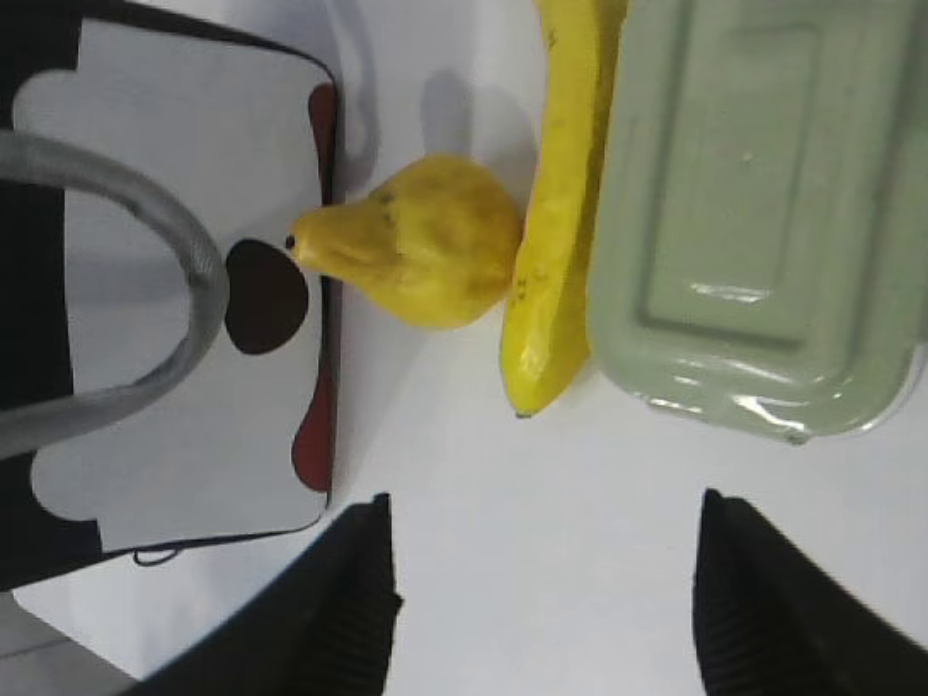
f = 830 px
forward gap from the fingertips along the tool axis to the pear at <418, 237>: 21.1 centimetres
the pear at <418, 237> left or right of hand: left
